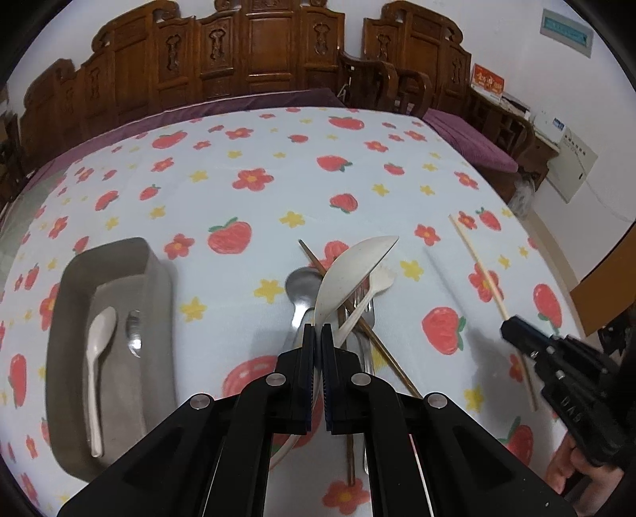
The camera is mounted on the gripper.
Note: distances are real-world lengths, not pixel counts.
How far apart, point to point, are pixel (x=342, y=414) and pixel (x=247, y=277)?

approx. 18.0 centimeters

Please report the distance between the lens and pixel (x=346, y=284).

approx. 13.3 centimeters

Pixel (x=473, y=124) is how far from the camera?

approx. 101.6 centimeters

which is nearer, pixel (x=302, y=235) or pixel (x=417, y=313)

pixel (x=417, y=313)

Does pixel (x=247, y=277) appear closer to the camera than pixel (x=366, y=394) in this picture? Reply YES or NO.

NO

